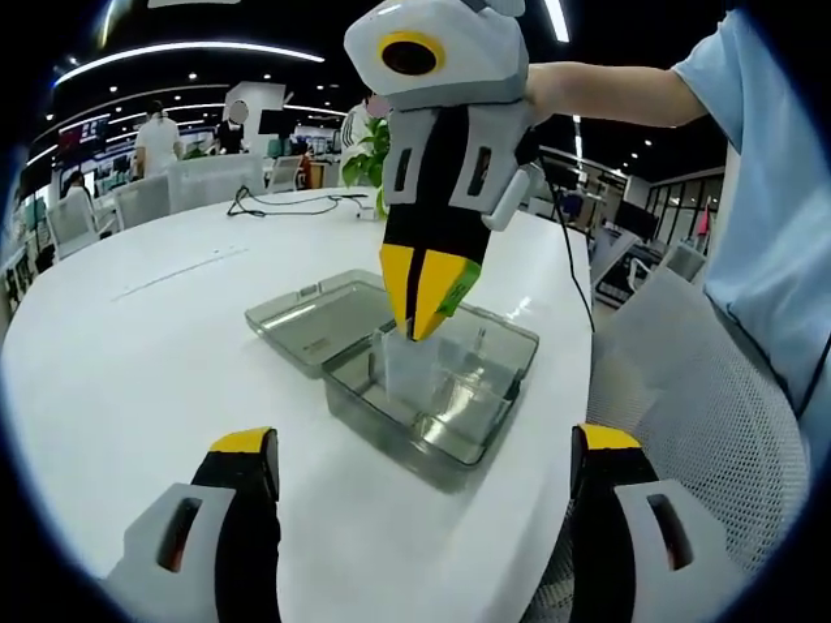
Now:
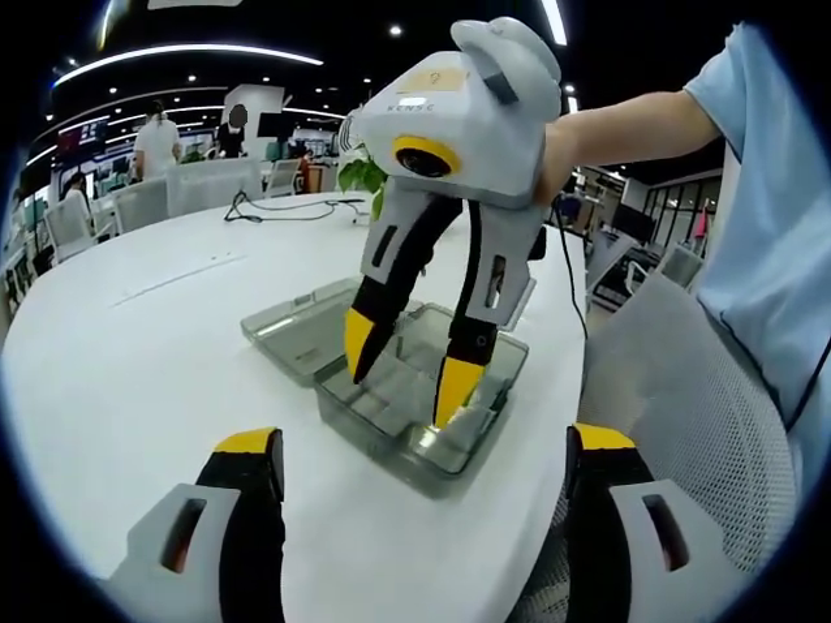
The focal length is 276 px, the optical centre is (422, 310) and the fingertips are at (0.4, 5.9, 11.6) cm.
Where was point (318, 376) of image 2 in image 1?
[327, 365]
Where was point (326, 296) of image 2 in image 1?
[332, 287]
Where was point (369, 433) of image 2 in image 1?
[380, 423]
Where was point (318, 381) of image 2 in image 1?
[327, 370]
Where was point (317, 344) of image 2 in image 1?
[325, 334]
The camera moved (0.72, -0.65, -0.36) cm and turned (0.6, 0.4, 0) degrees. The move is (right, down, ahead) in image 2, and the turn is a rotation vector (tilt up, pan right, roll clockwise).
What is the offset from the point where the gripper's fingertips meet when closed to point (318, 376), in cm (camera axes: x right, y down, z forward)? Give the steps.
Same point in image 1: (327, 365)
Lens distortion: small
Corrected for the turn = (327, 365) rotated by (-0.6, -0.4, 0) degrees = (325, 368)
Parallax in y = 368 - 376 = -8 px, too small to triangulate
Estimated depth ≈ 17.9 cm
Right of the camera ≈ -7.3 cm
Down from the camera ≈ 4.6 cm
From the fingertips = (right, down, depth) - fingertips = (-7.3, 4.6, 17.9) - (0.4, 5.9, 11.6) = (-7.7, -1.3, 6.3) cm
Would the fingertips close on that exact spot? no
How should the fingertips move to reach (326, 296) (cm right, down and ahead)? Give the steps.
Same point in image 1: (332, 287)
Lens distortion: small
Corrected for the turn = (332, 287) rotated by (-0.6, -0.4, 0) degrees = (330, 290)
Parallax in y = 290 - 296 = -6 px, too small to triangulate
Estimated depth ≈ 30.8 cm
Right of the camera ≈ -11.2 cm
Down from the camera ≈ -1.6 cm
From the fingertips = (right, down, depth) - fingertips = (-11.2, -1.6, 30.8) - (0.4, 5.9, 11.6) = (-11.6, -7.5, 19.2) cm
Would the fingertips close on that exact spot? no
